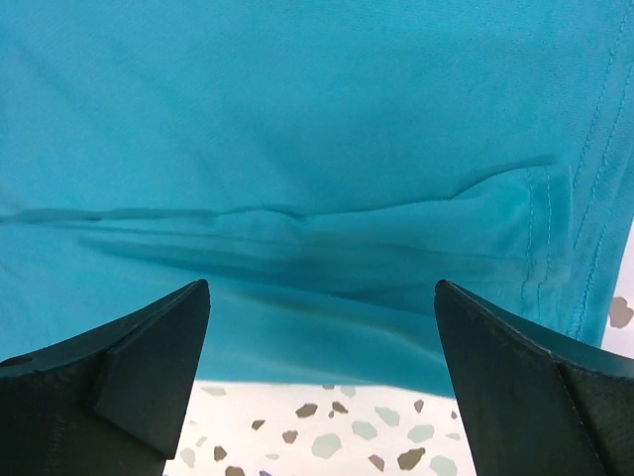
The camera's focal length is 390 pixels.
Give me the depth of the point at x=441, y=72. I'd estimate 158 mm.
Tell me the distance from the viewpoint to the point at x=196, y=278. Close to 199 mm.
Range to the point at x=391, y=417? Looks like 218 mm.
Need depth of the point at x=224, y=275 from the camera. Roughly 198 mm.
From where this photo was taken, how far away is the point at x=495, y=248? The depth is 179 mm.
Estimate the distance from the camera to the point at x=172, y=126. It's about 176 mm away.
